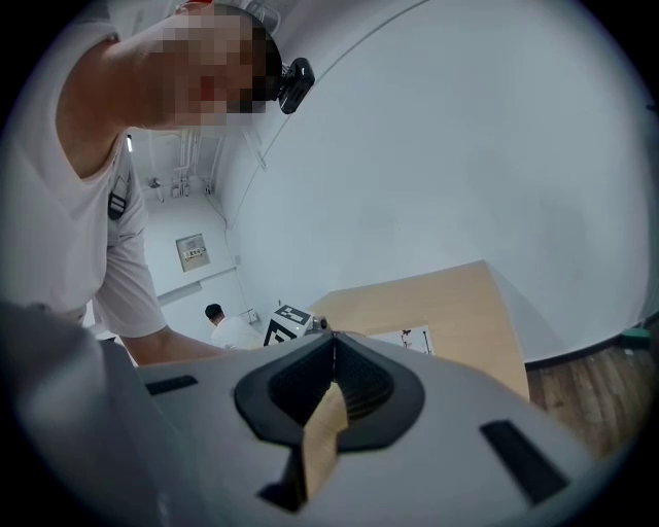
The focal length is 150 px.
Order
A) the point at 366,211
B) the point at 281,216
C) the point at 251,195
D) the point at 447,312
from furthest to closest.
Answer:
1. the point at 251,195
2. the point at 281,216
3. the point at 366,211
4. the point at 447,312

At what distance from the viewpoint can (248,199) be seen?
157.1cm

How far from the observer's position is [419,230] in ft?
2.168

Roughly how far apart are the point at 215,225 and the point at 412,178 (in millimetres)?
2859

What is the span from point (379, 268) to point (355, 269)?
6.24 inches

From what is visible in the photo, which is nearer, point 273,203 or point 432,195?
point 432,195

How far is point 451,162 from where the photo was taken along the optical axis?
0.480 m

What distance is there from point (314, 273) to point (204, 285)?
6.637ft

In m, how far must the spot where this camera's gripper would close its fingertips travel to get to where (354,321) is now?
0.516

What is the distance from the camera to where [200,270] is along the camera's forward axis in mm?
1999

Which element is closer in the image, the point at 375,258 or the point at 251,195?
the point at 375,258

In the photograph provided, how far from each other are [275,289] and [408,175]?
5.518ft

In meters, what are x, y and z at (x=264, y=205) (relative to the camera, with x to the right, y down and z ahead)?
(-0.657, -0.546, 1.397)

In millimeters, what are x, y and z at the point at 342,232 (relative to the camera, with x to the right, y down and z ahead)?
(65, -178, 934)

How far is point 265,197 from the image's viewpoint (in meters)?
1.345

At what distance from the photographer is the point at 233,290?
2277mm

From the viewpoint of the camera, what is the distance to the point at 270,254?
5.184ft

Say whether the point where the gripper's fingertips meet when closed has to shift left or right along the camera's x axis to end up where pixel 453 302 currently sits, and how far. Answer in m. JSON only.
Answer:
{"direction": "right", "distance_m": 0.380}

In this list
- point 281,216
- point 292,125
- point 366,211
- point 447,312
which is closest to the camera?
point 447,312

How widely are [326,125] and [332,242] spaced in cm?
73.7

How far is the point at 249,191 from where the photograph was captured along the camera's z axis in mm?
1512

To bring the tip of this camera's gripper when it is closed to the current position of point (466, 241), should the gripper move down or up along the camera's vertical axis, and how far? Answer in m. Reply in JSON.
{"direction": "up", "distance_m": 0.139}

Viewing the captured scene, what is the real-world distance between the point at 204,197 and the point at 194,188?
0.233 metres

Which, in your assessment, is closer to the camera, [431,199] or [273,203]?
[431,199]

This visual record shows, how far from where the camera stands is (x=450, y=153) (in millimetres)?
470

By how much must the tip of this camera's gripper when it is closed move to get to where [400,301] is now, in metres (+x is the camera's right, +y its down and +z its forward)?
(0.275, 0.103, 0.465)

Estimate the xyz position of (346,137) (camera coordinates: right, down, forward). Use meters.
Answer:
(0.081, -0.679, 0.718)
